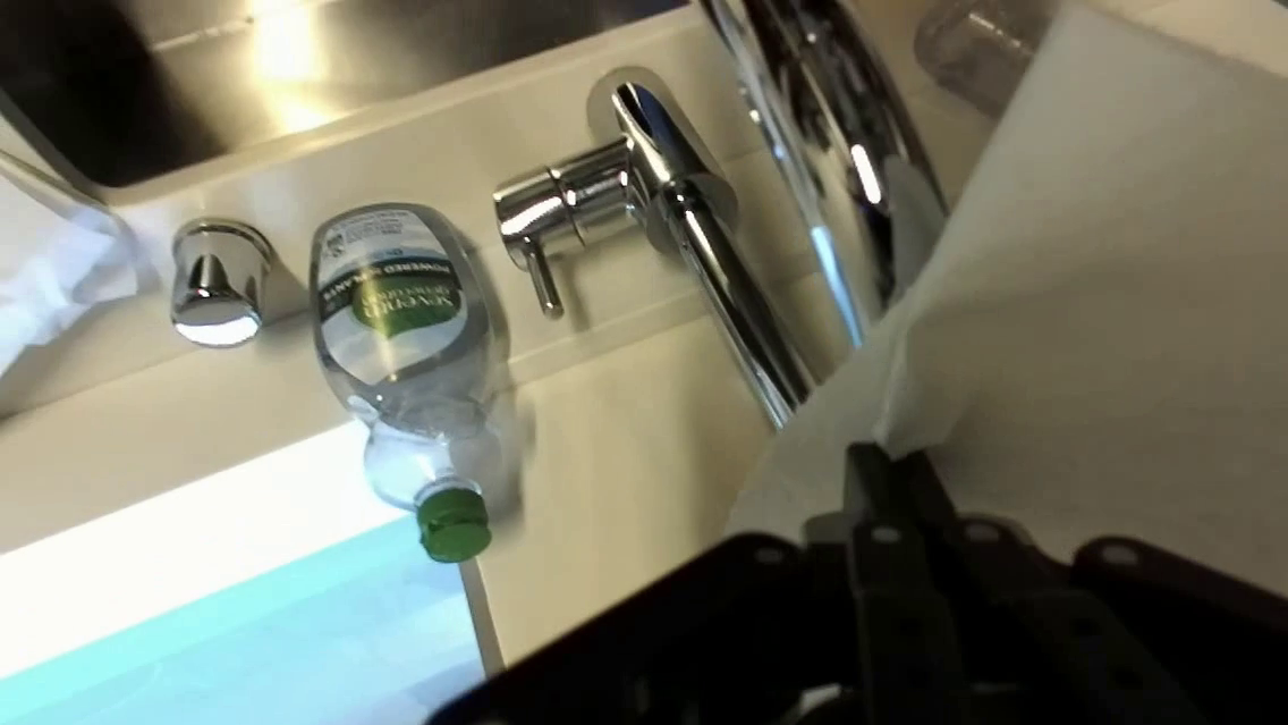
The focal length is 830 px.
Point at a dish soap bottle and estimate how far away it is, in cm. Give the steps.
Location: (400, 313)
Endpoints: (345, 405), (493, 357)
Size in pixels = sqrt((493 - 345)^2 + (405 - 357)^2) = 156 px
Real size: about 7.7 cm
Distance from the camera = focal length * real size / size in pixels = 830 * 7.7 / 156 = 41.0 cm
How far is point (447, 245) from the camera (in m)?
0.478
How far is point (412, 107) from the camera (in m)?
0.464
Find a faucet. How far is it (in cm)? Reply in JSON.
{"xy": [647, 183], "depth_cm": 44.6}
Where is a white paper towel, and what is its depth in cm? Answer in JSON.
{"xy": [1157, 359], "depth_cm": 16.7}
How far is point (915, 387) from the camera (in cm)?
16.7
